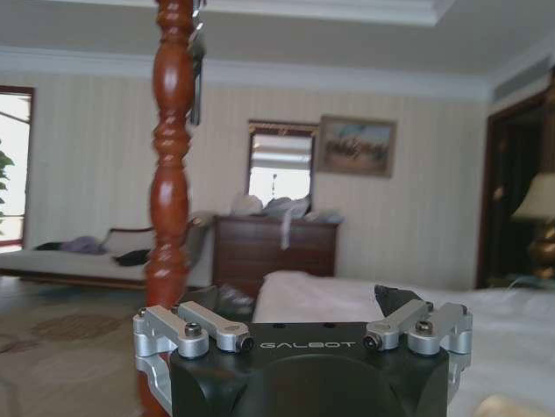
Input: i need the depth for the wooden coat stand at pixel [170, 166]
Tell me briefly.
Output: Maybe 2.2 feet.
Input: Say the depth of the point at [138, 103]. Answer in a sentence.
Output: The camera is 12.4 feet from the point at [138, 103].
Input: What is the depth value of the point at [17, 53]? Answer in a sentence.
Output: It's roughly 12.5 feet from the lens.
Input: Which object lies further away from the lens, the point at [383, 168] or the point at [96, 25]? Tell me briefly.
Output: The point at [383, 168], by depth.
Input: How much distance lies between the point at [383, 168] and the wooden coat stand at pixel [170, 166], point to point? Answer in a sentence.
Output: They're about 11.1 feet apart.
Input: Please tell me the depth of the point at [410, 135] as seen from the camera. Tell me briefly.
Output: Somewhere near 12.3 feet.
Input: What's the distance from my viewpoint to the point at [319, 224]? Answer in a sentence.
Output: The depth is 10.6 feet.
